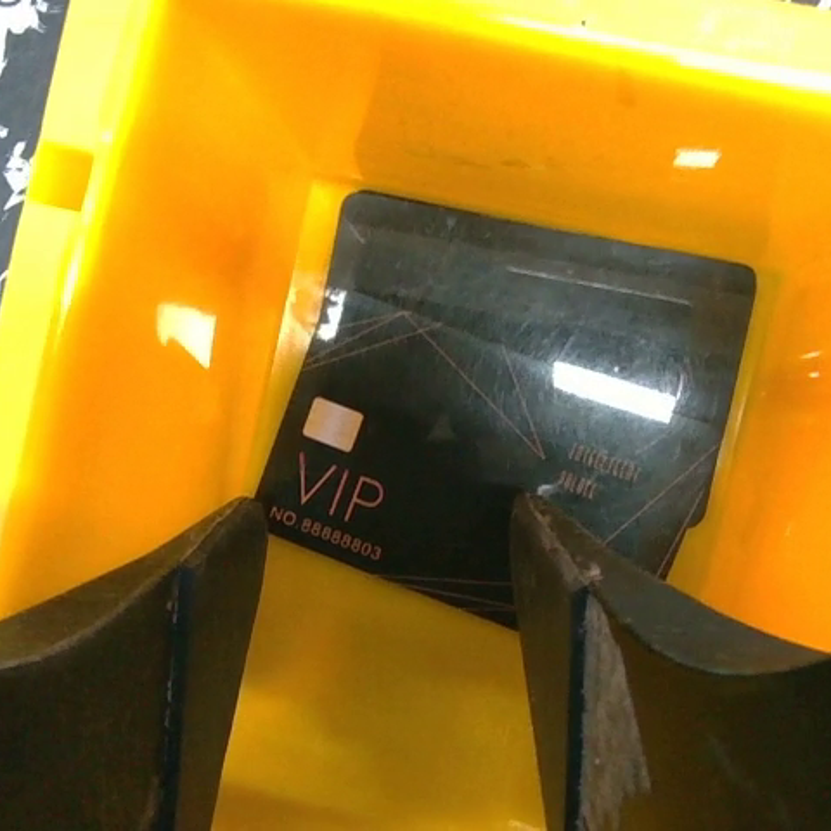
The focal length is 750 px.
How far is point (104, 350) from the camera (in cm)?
11.0
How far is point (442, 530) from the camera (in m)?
0.15
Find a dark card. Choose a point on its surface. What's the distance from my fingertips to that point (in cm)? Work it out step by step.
Where the fingertips would meet: at (378, 512), depth ≈ 14.9 cm
Dark card: at (521, 367), depth ≈ 15.1 cm
Ahead = object depth - fingertip depth = 15.1 - 14.9 = 0.2 cm
Right of the fingertips ≈ 2.9 cm
Down from the fingertips ≈ -2.9 cm
Distance = √(ahead² + right² + down²) = √(0.2² + 2.9² + (-2.9)²) = 4.1 cm
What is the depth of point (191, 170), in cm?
11.8
